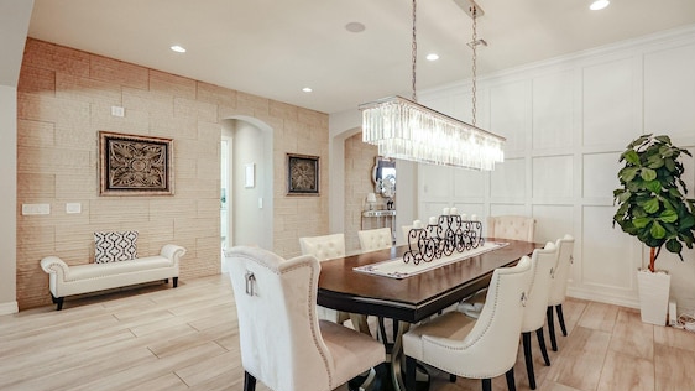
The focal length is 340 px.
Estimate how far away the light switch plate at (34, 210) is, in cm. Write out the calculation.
Opposite edges: (21, 209), (50, 209)
Real size ≈ 32.0 cm
Size in the image = 50 - 21 = 29 px
Depth = focal length · real size / size in the image = 340 · 32.0 / 29 = 375.2 cm
